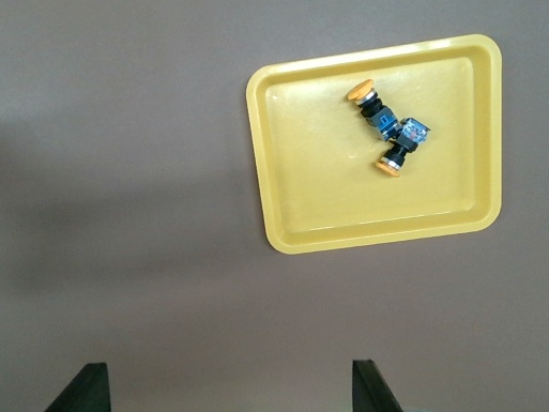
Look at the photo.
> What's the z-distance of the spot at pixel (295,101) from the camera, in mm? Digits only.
581
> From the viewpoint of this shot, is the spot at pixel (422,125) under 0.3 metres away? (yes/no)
no
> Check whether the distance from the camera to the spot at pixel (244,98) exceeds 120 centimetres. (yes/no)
no
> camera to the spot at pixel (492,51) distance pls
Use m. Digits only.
0.546
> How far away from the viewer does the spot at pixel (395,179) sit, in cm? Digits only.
60.7
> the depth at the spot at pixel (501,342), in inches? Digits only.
26.3
